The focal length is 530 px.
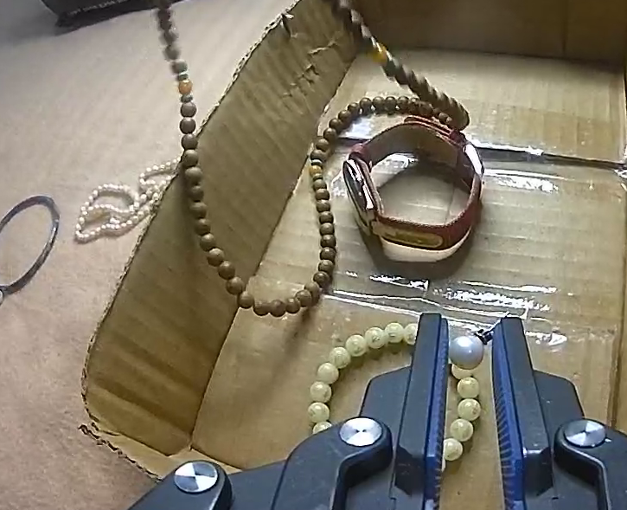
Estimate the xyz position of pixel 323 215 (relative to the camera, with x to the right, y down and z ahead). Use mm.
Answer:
(4, -18, 242)

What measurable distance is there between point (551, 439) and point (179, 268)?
15.5cm

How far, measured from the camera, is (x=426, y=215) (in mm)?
227

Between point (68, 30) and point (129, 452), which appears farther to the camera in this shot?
point (68, 30)

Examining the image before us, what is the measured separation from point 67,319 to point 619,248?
0.891 ft

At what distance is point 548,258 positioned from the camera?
199 millimetres

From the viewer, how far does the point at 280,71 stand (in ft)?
0.81

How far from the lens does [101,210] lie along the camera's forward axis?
297mm

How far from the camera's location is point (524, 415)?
8.1 centimetres

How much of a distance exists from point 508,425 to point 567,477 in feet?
0.04

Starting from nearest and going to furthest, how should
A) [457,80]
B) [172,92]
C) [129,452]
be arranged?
[129,452], [457,80], [172,92]

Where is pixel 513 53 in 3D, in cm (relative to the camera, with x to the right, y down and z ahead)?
(10.8, -11.2, 26.4)

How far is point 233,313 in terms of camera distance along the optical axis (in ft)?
0.74

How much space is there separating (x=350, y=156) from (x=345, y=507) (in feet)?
0.56

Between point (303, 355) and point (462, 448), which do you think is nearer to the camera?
point (462, 448)

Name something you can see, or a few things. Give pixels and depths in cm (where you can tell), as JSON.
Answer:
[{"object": "bracelet", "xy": [348, 353]}, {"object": "white pearl", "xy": [467, 352], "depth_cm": 18.5}, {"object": "necklace", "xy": [188, 160]}, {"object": "pearl strand", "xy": [119, 208]}, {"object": "thin dark bangle", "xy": [22, 242]}, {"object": "red-strapped watch", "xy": [418, 195], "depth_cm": 23.4}]

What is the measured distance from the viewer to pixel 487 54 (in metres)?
0.27

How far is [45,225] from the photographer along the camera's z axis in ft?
1.02
